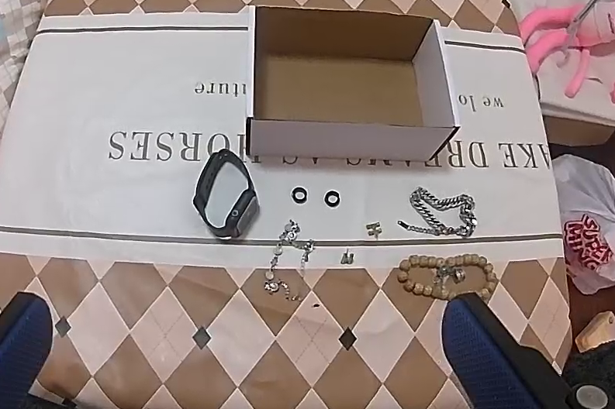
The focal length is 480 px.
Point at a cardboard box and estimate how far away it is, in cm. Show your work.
Location: (341, 84)
Opposite edges: (249, 81), (452, 87)
Apparent span = √((452 - 249)² + (87 - 81)²) = 203 px
Real span ≈ 19.2 cm
Depth = focal length × real span / apparent span = 480 × 19.2 / 203 = 45.4 cm
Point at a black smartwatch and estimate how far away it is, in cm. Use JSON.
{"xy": [242, 213], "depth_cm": 37.9}
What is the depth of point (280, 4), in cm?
50.5
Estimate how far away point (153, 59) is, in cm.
47.4
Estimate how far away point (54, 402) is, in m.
0.349
